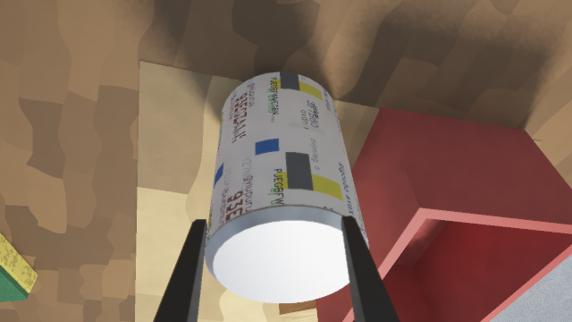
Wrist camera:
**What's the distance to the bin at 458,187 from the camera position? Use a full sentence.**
The bin sits 8.3 inches from the camera.

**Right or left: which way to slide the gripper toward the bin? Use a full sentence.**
Measured against the claw, the bin lies right.

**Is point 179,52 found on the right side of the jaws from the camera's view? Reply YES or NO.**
NO

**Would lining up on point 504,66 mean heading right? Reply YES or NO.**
YES

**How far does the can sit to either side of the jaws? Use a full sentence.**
To line the gripper up with the can, it needs to move 0.1 inches right.

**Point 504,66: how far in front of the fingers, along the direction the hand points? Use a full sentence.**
The remaining forward travel before the fingers are even with point 504,66 is 4.7 inches.

